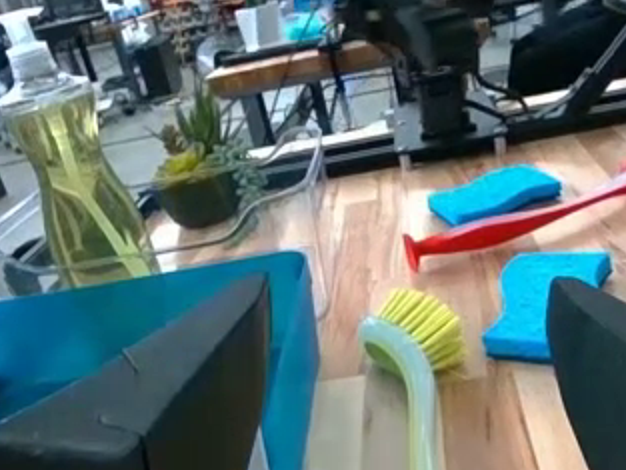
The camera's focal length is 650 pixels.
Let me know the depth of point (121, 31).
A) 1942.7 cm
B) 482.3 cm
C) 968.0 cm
B) 482.3 cm
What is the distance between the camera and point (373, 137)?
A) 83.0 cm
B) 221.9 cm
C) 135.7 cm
A) 83.0 cm
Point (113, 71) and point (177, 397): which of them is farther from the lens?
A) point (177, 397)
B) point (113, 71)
B) point (113, 71)
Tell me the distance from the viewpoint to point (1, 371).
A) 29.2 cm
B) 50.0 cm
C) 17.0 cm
B) 50.0 cm
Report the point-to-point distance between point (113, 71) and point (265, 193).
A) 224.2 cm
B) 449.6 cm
B) 449.6 cm
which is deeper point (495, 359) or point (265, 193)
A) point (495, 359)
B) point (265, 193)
B) point (265, 193)
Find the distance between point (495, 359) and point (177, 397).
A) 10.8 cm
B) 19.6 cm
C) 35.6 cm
C) 35.6 cm
